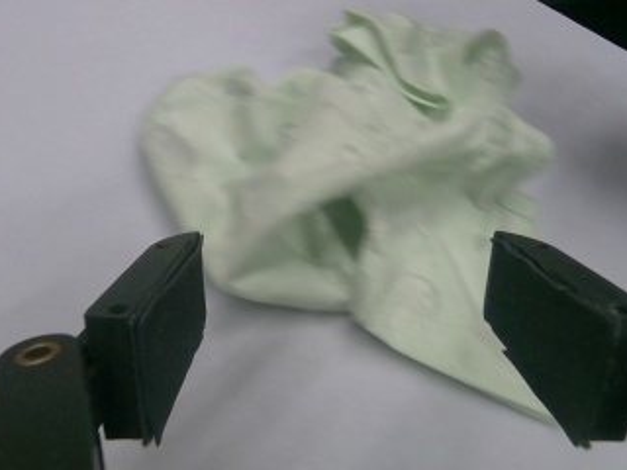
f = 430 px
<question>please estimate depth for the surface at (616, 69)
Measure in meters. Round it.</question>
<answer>0.36 meters</answer>
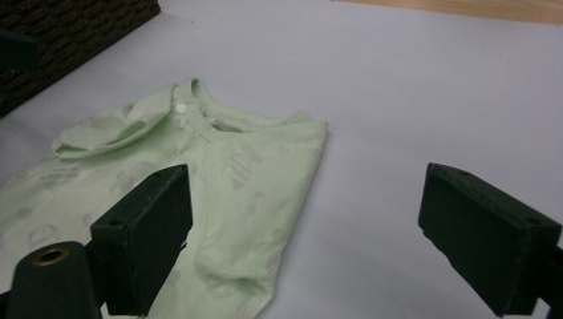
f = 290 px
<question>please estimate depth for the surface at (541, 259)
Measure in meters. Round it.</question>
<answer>0.06 meters</answer>
